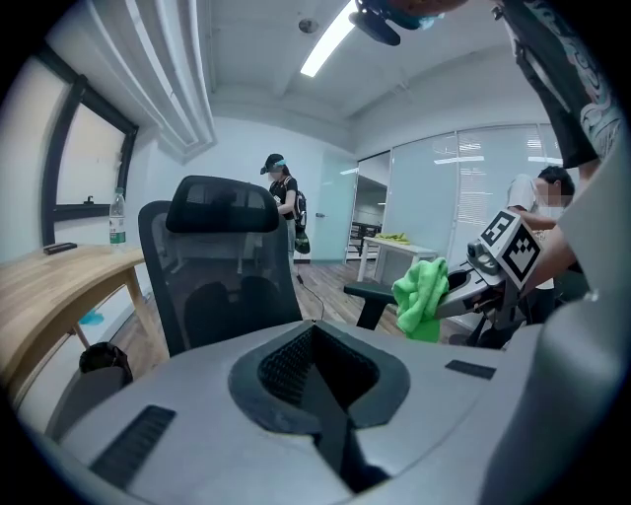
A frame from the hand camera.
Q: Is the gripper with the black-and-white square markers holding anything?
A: Yes, it is holding a green cloth.
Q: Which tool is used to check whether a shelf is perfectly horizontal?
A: A spirit level
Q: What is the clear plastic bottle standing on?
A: The wooden table
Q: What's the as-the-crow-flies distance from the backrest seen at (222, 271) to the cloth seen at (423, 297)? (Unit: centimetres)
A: 49.9
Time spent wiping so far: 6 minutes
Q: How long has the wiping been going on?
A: The wiping has been going on for 6 minutes.
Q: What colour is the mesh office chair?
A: The mesh office chair is black.
